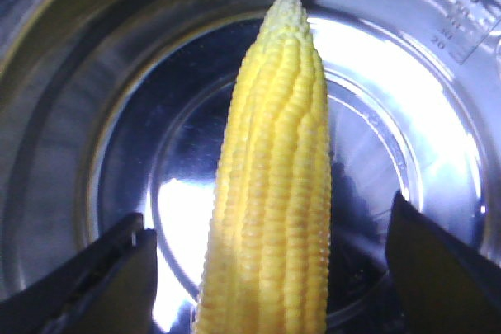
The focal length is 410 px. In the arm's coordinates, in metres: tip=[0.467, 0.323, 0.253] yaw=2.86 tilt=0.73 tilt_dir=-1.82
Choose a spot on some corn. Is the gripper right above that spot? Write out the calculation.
Corn: pixel (272, 195)
Spot straight below the gripper: (274, 248)
Error right in the image ≈ 0.001 m
Error up in the image ≈ 0.019 m
Image right, in the arm's axes = (cos(yaw), sin(yaw)) = (cos(2.86), sin(2.86)) = (-0.961, 0.278)
Image up, in the arm's axes = (-sin(yaw), cos(yaw)) = (-0.278, -0.961)
Move = error right × image right + error up × image up = 0.001 × (-0.961, 0.278) + 0.019 × (-0.278, -0.961) = (-0.006, -0.018) m
Target = tip + move = (0.467, 0.323) + (-0.006, -0.018) = (0.461, 0.305) m
Length of the move = √((-0.006)² + (-0.018)²) = 0.019 m
Lined up (within 0.02 m)? 0.019 < 0.02, so yes
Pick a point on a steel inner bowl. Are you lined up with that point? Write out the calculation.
Steel inner bowl: pixel (83, 105)
Spot straight below the gripper: (274, 248)
Error right in the image ≈ -0.083 m
Error up in the image ≈ 0.064 m
Image right, in the arm's axes = (cos(yaw), sin(yaw)) = (cos(2.86), sin(2.86)) = (-0.961, 0.278)
Image up, in the arm's axes = (-sin(yaw), cos(yaw)) = (-0.278, -0.961)
Move = error right × image right + error up × image up = -0.083 × (-0.961, 0.278) + 0.064 × (-0.278, -0.961) = (0.062, -0.085) m
Target = tip + move = (0.467, 0.323) + (0.062, -0.085) = (0.529, 0.238) m
Length of the move = √(0.062² + (-0.085)²) = 0.105 m
Lined up (within 0.02 m)? 0.105 ≥ 0.02, so no
